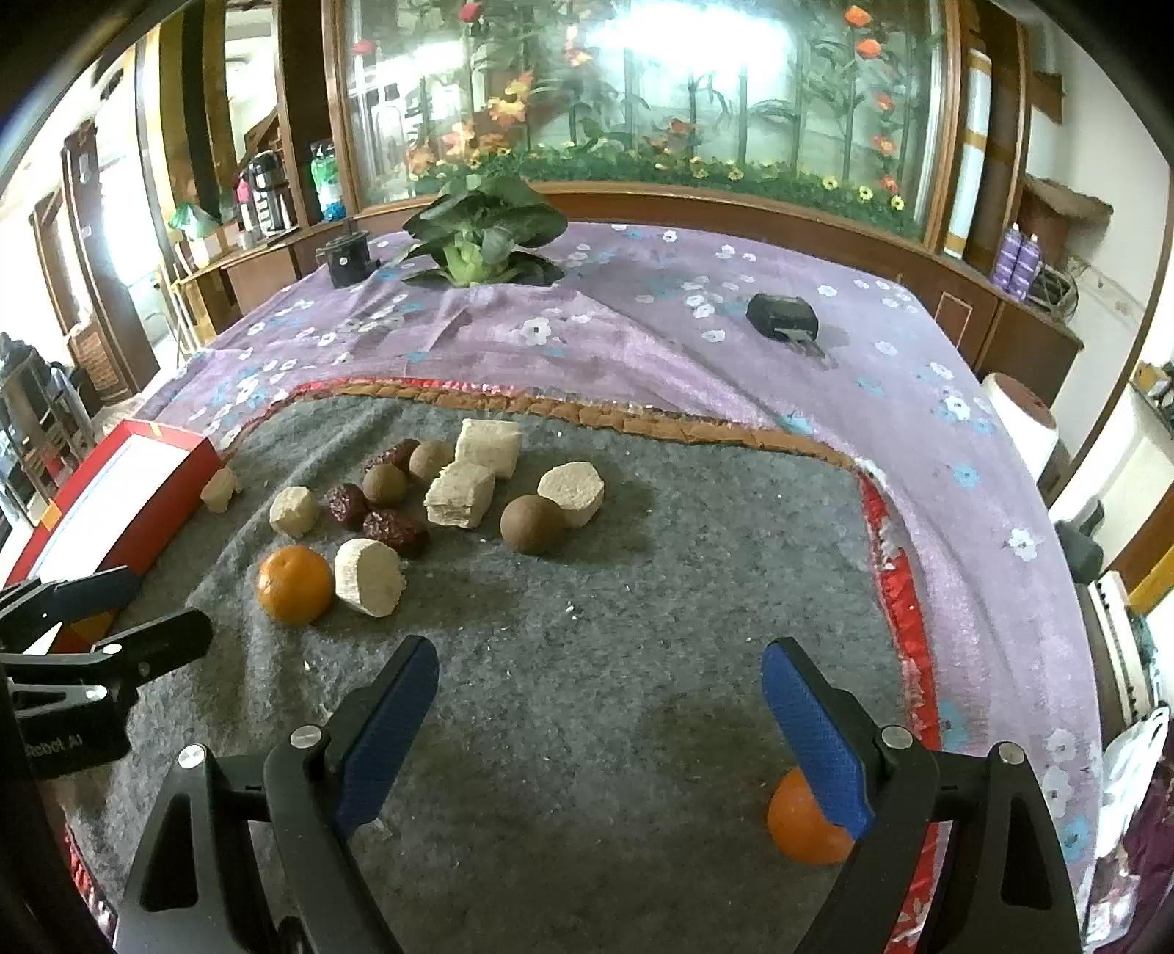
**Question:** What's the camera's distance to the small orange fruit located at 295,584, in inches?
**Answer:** around 5.8 inches

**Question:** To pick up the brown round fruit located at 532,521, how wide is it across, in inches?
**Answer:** around 1.0 inches

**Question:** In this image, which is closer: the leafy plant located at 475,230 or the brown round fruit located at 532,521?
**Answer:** the brown round fruit

